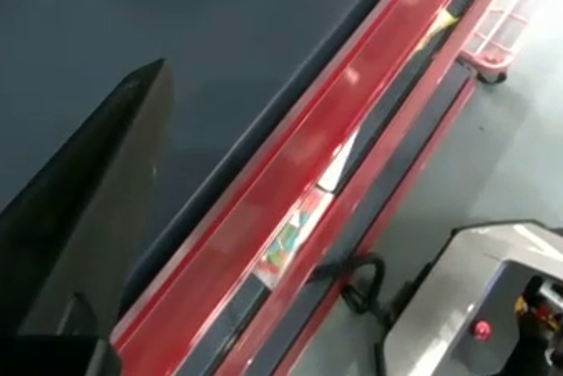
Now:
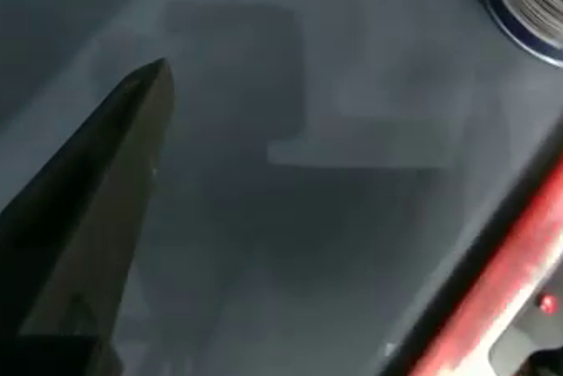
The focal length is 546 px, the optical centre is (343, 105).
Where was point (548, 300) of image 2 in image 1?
[482, 327]
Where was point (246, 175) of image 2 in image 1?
[136, 46]
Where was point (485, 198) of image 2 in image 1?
[298, 53]
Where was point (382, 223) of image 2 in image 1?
[228, 70]
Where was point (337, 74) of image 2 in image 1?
out of view
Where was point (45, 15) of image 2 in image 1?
out of view
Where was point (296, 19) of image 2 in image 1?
out of view
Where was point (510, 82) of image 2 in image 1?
out of view
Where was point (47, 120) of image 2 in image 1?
out of view
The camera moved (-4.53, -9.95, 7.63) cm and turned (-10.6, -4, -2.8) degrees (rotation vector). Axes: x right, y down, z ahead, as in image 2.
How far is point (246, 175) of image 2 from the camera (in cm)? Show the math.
Same point in image 1: (136, 46)
Lens distortion: small
Without the rotation = (136, 46) rotated by (10.6, 4, 2.8) degrees = (177, -66)
Parallax in y = -66 − 175 = -241 px
Pixels from centre = -66 − 105 = -171 px
Depth = (focal length × move down − pixels from centre × move ahead) ÷ parallax = (546 × (-9.95) − (-171) × 7.63) ÷ (-241) = (-5432.7 − (-1304.73)) ÷ (-241) = -4127.97 ÷ (-241) = 17.1 cm
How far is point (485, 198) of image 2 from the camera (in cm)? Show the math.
Same point in image 1: (298, 53)
Lens distortion: small
Without the rotation = (298, 53) rotated by (10.6, 4, 2.8) degrees = (341, -53)
Parallax in y = -53 − 198 = -251 px
Pixels from centre = -53 − 105 = -158 px
Depth = (focal length × move down − pixels from centre × move ahead) ÷ parallax = (546 × (-9.95) − (-158) × 7.63) ÷ (-251) = (-5432.7 − (-1205.54)) ÷ (-251) = -4227.16 ÷ (-251) = 16.8 cm
